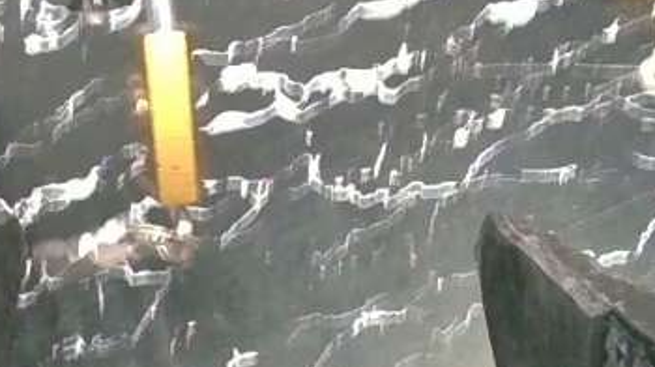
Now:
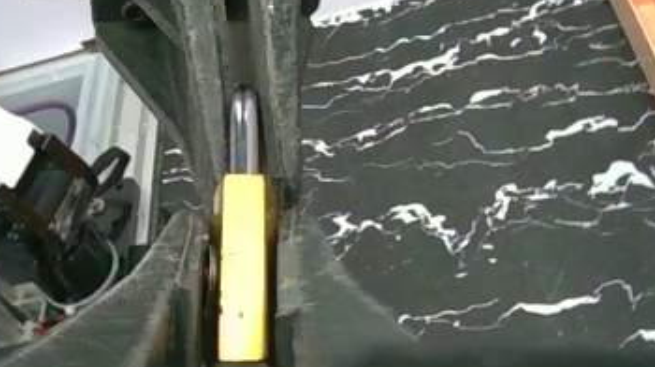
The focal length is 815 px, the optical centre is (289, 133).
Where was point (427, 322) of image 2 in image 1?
[261, 44]
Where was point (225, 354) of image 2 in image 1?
moved
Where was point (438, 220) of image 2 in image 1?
out of view
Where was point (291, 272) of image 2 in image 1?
moved
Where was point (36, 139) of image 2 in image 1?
out of view
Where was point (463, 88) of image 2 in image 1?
out of view
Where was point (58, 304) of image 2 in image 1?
out of view
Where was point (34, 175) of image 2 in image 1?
out of view
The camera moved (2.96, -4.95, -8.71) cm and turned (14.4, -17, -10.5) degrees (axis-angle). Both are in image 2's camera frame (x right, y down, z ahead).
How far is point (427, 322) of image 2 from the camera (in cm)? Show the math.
In image 1: (261, 44)
Lens distortion: small
Corrected for the turn = (261, 44) rotated by (-14.4, 17, 10.5) degrees = (506, 270)
Parallax in x = 506 − 427 = 79 px
Pixels from centre = 506 − 289 = 217 px
Depth = (focal length × move right − pixels from centre × move ahead) / parallax = (815 × 2.96 − 217 × (-8.71)) / 79 = (2412.4 − (-1890.07)) / 79 = 4302.47 / 79 = 54.5 cm
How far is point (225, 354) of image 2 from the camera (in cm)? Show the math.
In image 1: it moved, so can't triangulate
Estimated depth ≈ 12.0 cm
